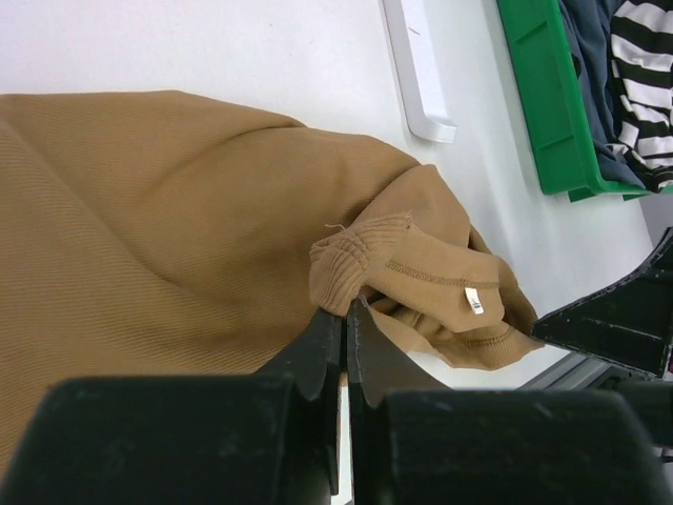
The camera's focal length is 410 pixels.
- Which is nearest the camera out of the surface at x=114, y=424 and the surface at x=398, y=185?
- The surface at x=114, y=424.
- The surface at x=647, y=130 is how far from the camera? Spell it out.
- Forty-four centimetres.
- How far away from the viewer does the surface at x=427, y=244 sit? Spell it out.
- Twenty-two centimetres.
- The surface at x=205, y=300 is how far from the camera? Spell it out.
- Twenty-two centimetres.
